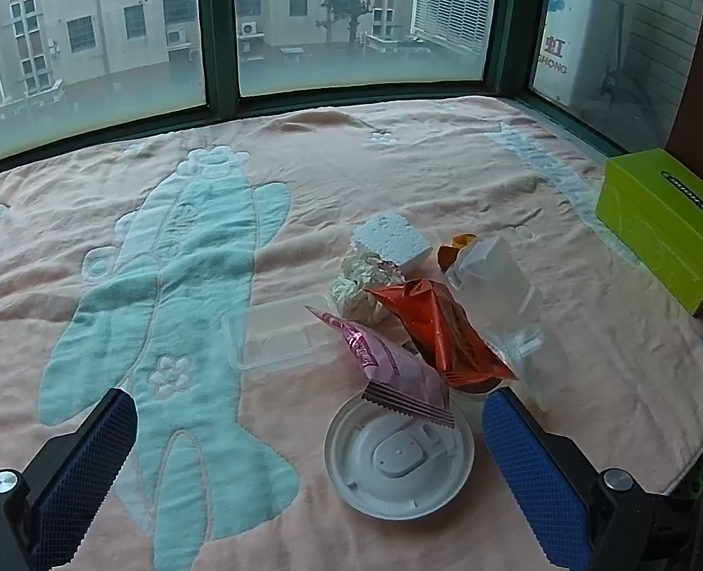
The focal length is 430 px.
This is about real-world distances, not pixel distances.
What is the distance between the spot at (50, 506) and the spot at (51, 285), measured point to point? 15.3 inches.
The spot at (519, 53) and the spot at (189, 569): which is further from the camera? The spot at (519, 53).
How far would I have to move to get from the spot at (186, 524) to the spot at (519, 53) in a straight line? 39.3 inches.
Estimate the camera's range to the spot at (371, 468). 10.3 inches.
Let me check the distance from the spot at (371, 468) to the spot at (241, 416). 3.8 inches.
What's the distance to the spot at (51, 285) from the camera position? 14.0 inches.
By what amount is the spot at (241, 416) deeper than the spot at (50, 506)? 8.9 inches.
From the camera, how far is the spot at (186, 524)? 8.8 inches.
